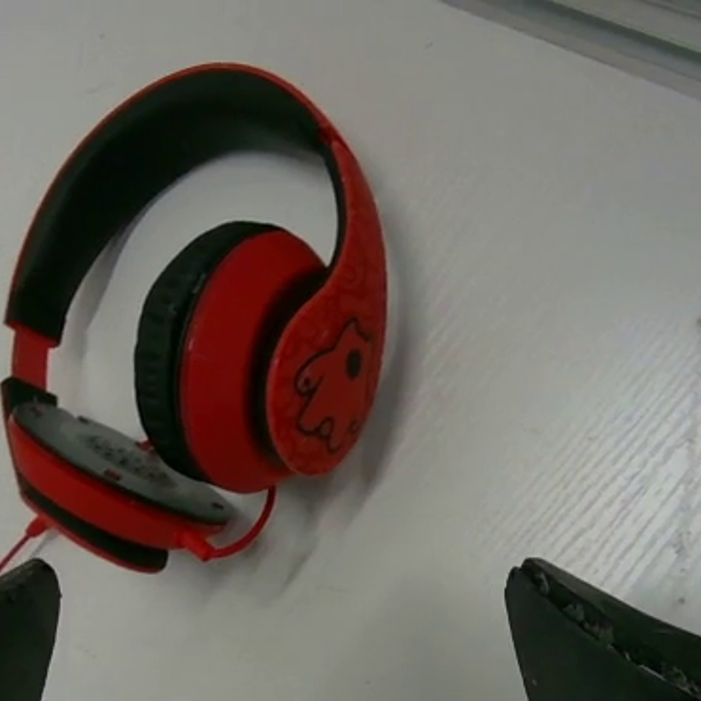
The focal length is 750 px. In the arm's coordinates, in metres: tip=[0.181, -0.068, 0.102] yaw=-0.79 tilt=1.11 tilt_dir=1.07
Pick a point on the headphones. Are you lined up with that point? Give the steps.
Headphones: at (227, 341)
Where the gripper would land, going straight down: (459, 583)
Error right in the image ~ -0.039 m
Error up in the image ~ 0.068 m
Image right, in the arm's axes = (cos(yaw), sin(yaw)) = (cos(-0.79), sin(-0.79)) = (0.704, -0.710)
Image up, in the arm's axes = (-sin(yaw), cos(yaw)) = (0.710, 0.704)
Move = error right * image right + error up * image up = -0.039 * (0.704, -0.710) + 0.068 * (0.710, 0.704) = (0.021, 0.076) m
Target = tip + move = (0.181, -0.068) + (0.021, 0.076) = (0.202, 0.008) m
Distance to move = sqrt(0.021**2 + 0.076**2) = 0.079 m
Lined up (within 0.02 m)? 0.079 >= 0.02, so no
